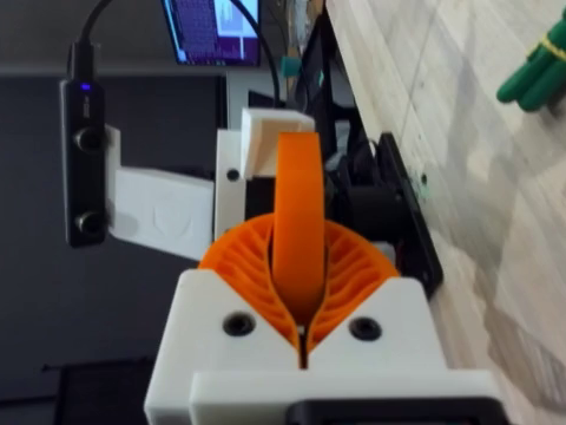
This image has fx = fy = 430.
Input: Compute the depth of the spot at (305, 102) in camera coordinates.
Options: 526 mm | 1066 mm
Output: 1066 mm
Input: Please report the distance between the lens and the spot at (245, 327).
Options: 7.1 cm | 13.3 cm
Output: 13.3 cm
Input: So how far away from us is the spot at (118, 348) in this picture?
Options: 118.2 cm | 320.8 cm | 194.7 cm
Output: 194.7 cm
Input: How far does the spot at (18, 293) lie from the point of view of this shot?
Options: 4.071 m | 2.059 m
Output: 2.059 m
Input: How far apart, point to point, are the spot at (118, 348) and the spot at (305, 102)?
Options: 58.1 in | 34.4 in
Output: 58.1 in
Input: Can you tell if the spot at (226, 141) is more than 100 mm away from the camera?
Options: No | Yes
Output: Yes
